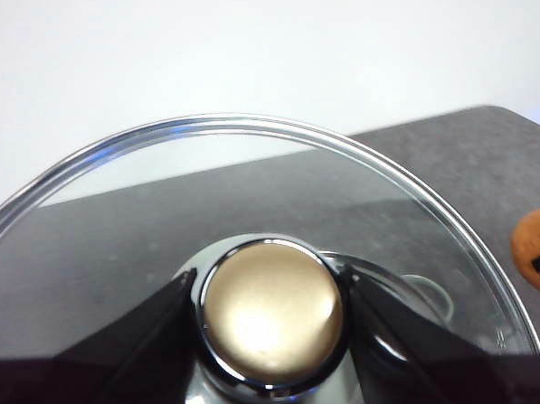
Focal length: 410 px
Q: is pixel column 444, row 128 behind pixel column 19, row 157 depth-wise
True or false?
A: True
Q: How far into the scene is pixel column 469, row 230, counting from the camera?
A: 0.215 meters
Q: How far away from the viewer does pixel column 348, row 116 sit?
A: 0.922 meters
